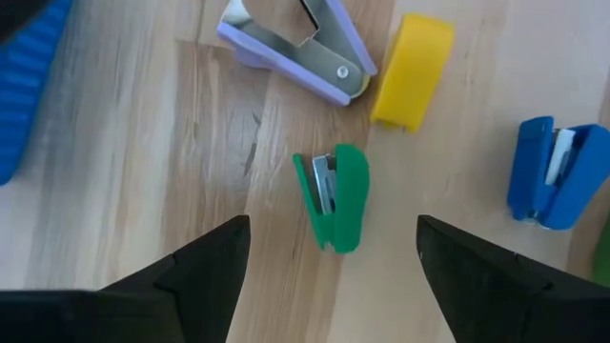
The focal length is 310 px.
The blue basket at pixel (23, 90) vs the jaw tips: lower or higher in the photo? higher
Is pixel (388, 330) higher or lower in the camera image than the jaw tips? lower
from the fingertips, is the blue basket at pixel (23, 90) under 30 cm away yes
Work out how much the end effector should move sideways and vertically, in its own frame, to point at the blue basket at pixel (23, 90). left: 11.6 cm; up: 4.6 cm
